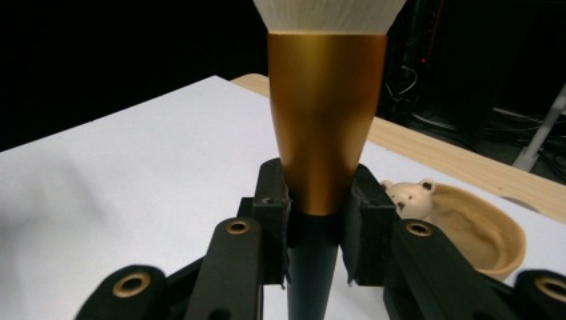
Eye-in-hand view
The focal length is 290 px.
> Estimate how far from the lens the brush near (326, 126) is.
6.7 cm from the camera.
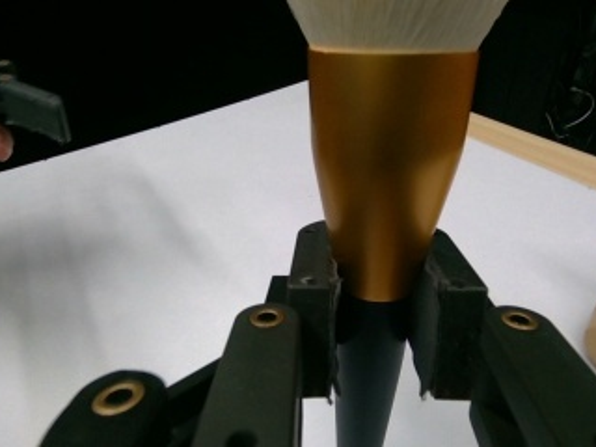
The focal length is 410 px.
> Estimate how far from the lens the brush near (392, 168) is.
6.5 cm from the camera.
